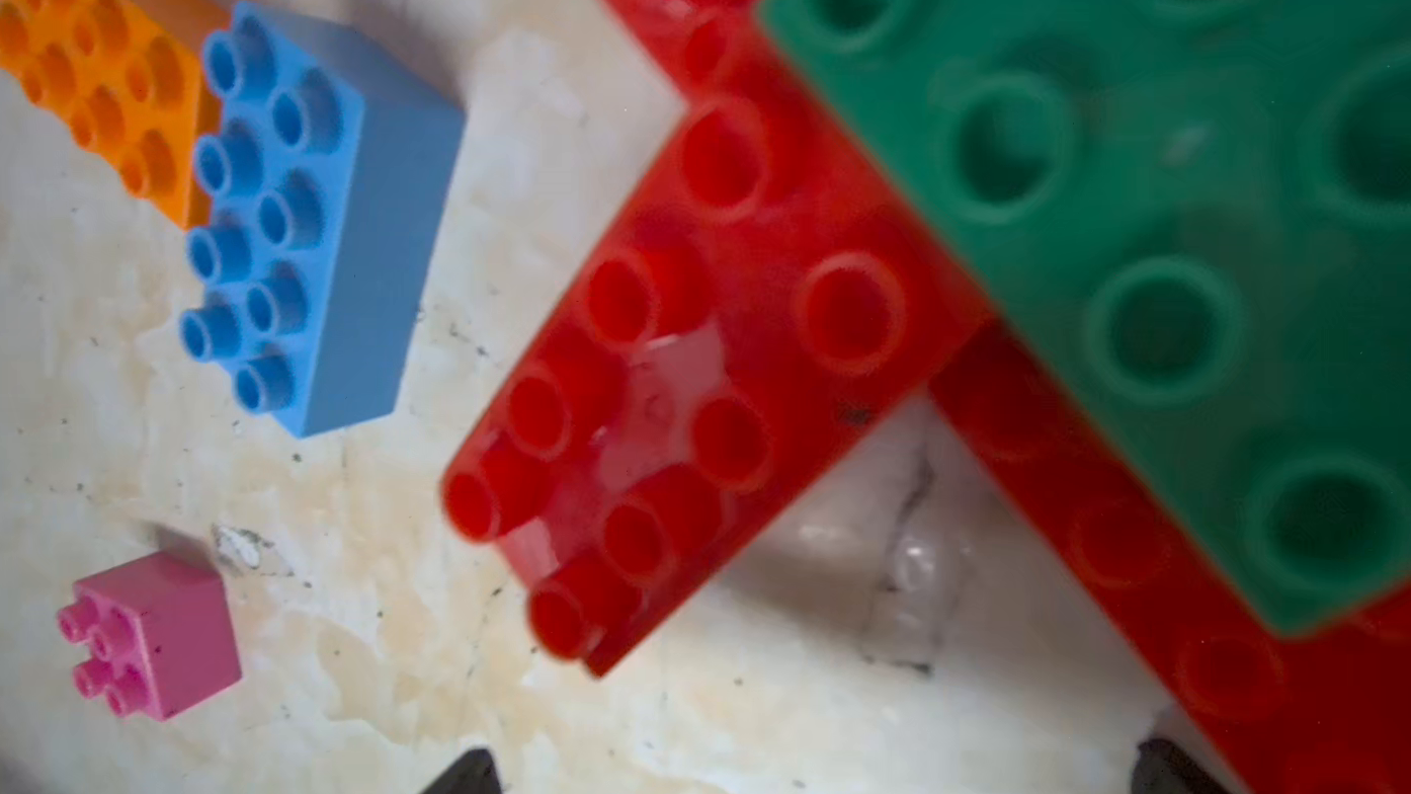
(1) What length does the pink square have, in cm? Return JSON.
Solution: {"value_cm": 4.1}
(2) Can you tell how far the orange lego brick located at 99,23 is from the camera, in cm? Return JSON.
Solution: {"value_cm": 12.4}
(3) What distance is there between the blue brick located at 321,167 and the pink square located at 146,614, in cm? Return JSON.
Solution: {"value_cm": 14.1}
(4) Need depth of the pink square from the camera. Give it in cm. Return JSON.
Solution: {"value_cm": 17.6}
